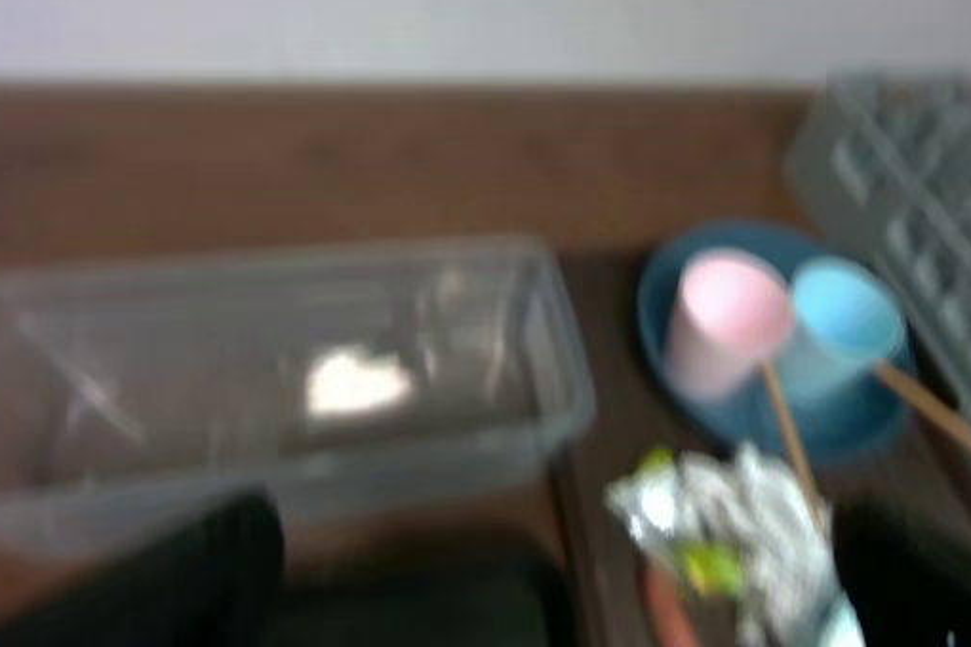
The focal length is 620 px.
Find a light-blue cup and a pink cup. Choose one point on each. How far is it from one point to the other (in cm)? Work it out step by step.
Light-blue cup: at (850, 333), depth: about 43.3 cm
Pink cup: at (732, 320), depth: about 42.8 cm
Gap across the image: about 8.5 cm
Depth gap = 43.3 - 42.8 = 0.5 cm
Total distance = sqrt(gap across the image^2 + depth gap^2) = sqrt(8.5^2 + 0.5^2) = 8.5 cm
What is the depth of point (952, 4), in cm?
69.4
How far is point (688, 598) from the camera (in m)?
0.366
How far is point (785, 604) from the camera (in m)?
0.346
